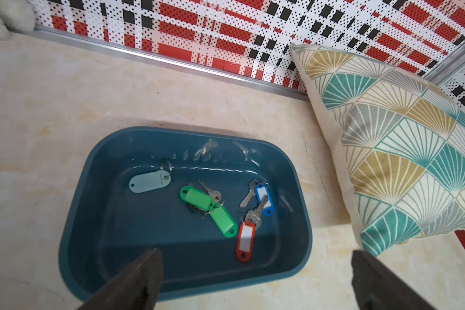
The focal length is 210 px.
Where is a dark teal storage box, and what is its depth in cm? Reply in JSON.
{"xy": [155, 228], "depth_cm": 24.8}
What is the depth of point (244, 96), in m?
0.446
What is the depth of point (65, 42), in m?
0.347
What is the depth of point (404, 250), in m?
0.390
